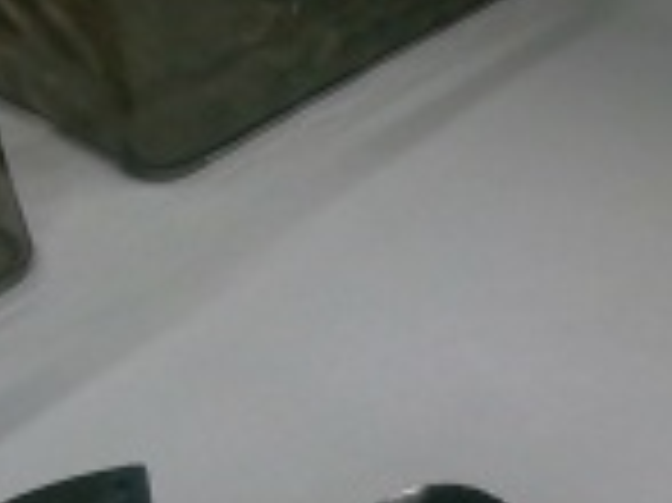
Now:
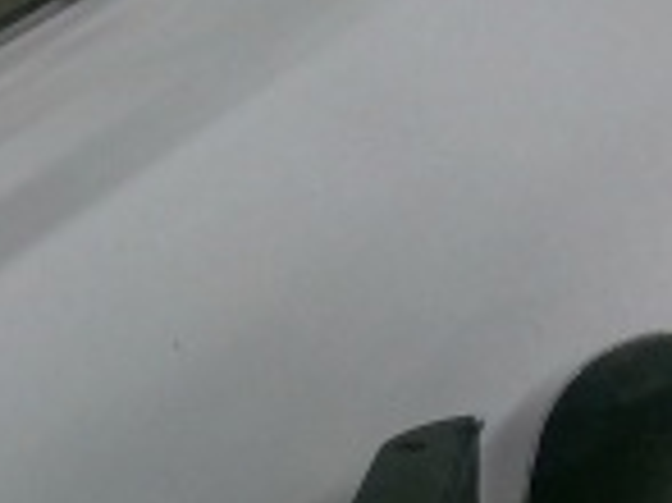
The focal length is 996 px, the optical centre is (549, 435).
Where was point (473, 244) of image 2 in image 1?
[299, 445]
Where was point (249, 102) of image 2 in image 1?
[128, 357]
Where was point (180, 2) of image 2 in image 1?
[78, 290]
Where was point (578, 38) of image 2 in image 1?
[384, 294]
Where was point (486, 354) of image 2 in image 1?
out of view
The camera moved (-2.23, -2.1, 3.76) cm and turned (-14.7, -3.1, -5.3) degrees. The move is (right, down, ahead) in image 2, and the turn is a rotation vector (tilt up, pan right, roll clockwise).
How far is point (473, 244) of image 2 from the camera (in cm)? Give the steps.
Match in image 1: (299, 445)
Lens distortion: small
Without the rotation = (299, 445) rotated by (14.7, 3.1, 5.3) degrees = (361, 165)
Parallax in x = 361 - 473 = -112 px
Pixels from centre = 361 - 549 = -188 px
Depth = (focal length × move right - pixels from centre × move ahead) / parallax = (996 × (-2.23) - (-188) × 3.76) / (-112) = (-2221.08 - (-706.88)) / (-112) = -1514.2 / (-112) = 13.5 cm
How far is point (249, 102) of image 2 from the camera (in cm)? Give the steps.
Match in image 1: (128, 357)
Lens distortion: small
Without the rotation = (128, 357) rotated by (14.7, 3.1, 5.3) degrees = (189, 55)
Parallax in x = 189 - 249 = -60 px
Pixels from centre = 189 - 549 = -360 px
Depth = (focal length × move right - pixels from centre × move ahead) / parallax = (996 × (-2.23) - (-360) × 3.76) / (-60) = (-2221.08 - (-1353.6)) / (-60) = -867.48 / (-60) = 14.5 cm
